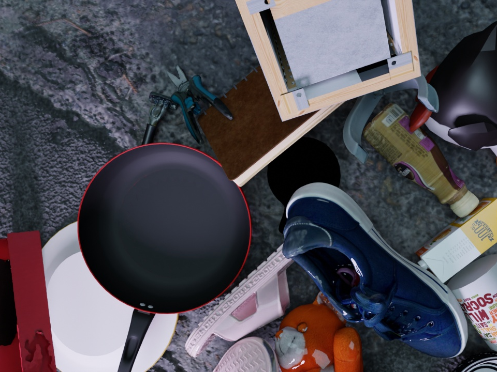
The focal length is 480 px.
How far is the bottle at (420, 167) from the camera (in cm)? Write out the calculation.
Endpoints: (376, 115), (472, 211)
True size ≈ 17.1 cm
Size in pixels = √((472 - 376)² + (211 - 115)²) = 136 px
Distance = focal length × true size / size in pixels = 480 × 17.1 / 136 = 60.4 cm
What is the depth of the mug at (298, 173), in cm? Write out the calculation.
Endpoints: (268, 184), (337, 158)
True size ≈ 9.2 cm
Size in pixels = √((337 - 268)² + (184 - 158)²) = 74 px
Distance = focal length × true size / size in pixels = 480 × 9.2 / 74 = 59.7 cm
